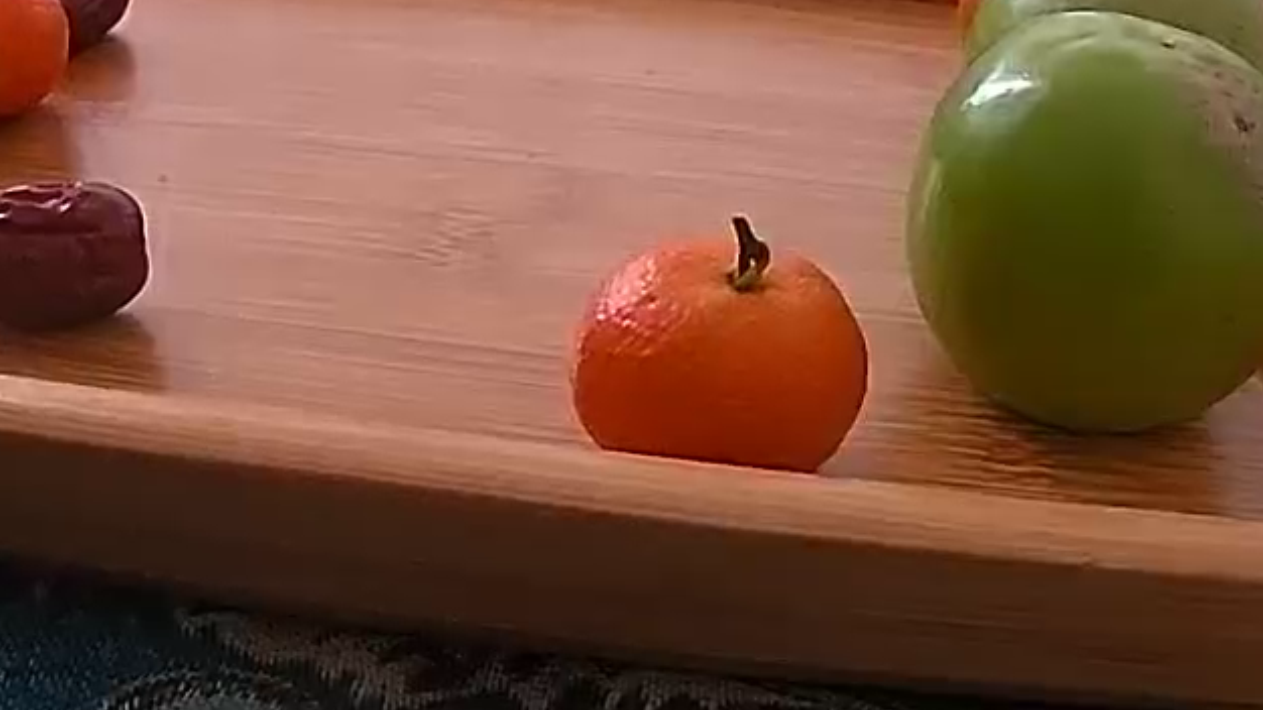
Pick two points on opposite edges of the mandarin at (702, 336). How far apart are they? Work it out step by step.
True span ≈ 3.5 cm
Edges: (582, 322), (868, 357)
Span in the image = sqrt((868 - 582)^2 + (357 - 322)^2) = 288 px
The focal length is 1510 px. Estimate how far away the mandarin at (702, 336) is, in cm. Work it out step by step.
Distance from the camera = focal length * true span / span in the image = 1510 * 3.5 / 288 = 18.4 cm
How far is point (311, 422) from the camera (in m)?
0.159
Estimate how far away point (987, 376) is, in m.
0.209
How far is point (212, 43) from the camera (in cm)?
30.7
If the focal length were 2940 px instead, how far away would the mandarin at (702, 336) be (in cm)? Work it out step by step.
Distance from the camera = focal length * true span / span in the image = 2940 * 3.5 / 288 = 35.7 cm
